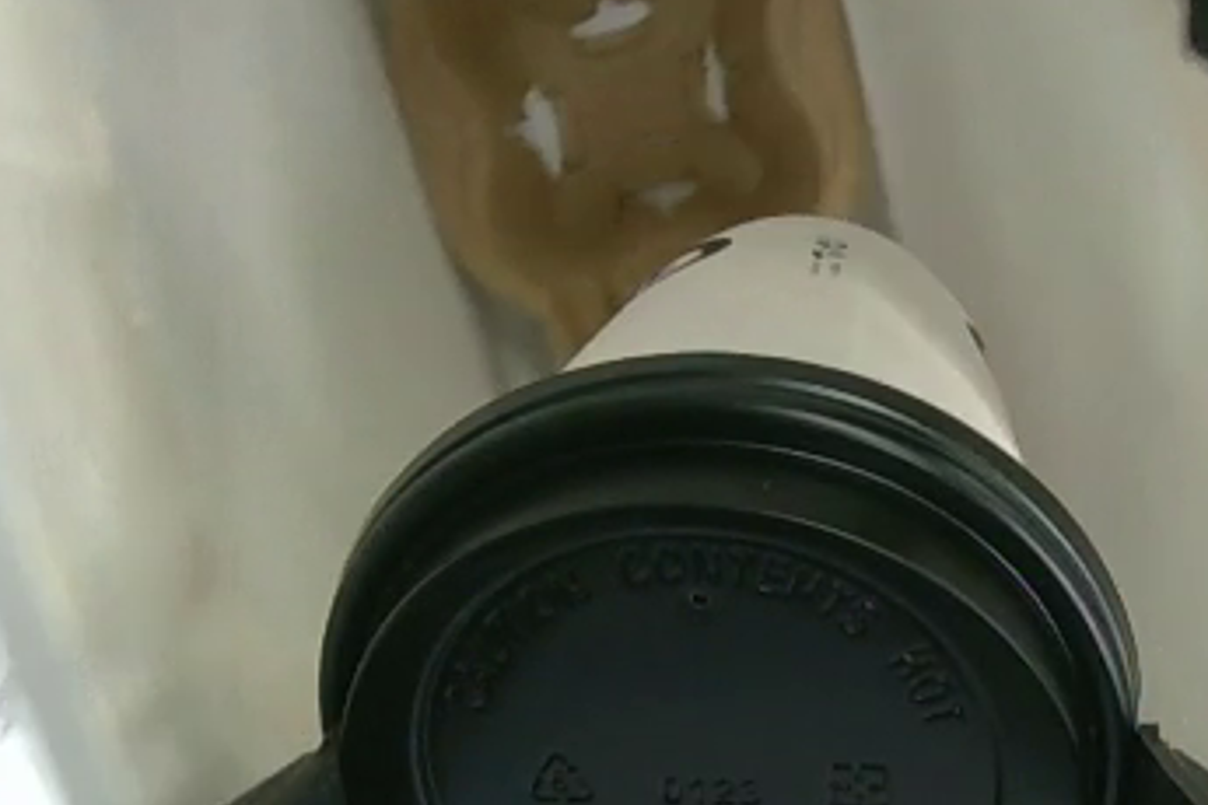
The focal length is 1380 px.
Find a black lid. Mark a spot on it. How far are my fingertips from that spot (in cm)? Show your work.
Where the fingertips would meet: pixel (744, 784), depth ≈ 14.9 cm
Black lid: pixel (733, 673), depth ≈ 13.3 cm
Forward = object depth − fingertip depth = 13.3 − 14.9 = -1.6 cm
Right of the fingertips ≈ 0.0 cm
Down from the fingertips ≈ -1.3 cm
Total distance = √(forward² + right² + down²) = √((-1.6)² + 0.0² + (-1.3)²) = 2.1 cm
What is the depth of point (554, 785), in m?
0.140
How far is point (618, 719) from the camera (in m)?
0.136
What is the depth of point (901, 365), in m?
0.164
